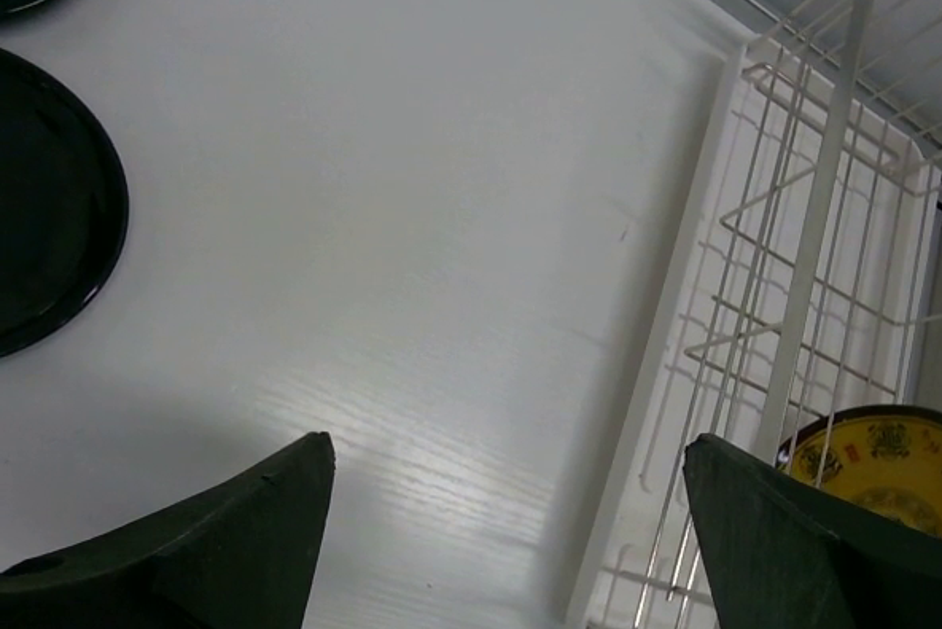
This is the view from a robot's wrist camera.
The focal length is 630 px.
With the glossy black plate at (61, 172) as the reference, the yellow plate at (917, 467) lies to the right in the picture.
For the glossy black plate at (61, 172) versus the yellow plate at (917, 467) in the camera frame, the vertical direction is up.
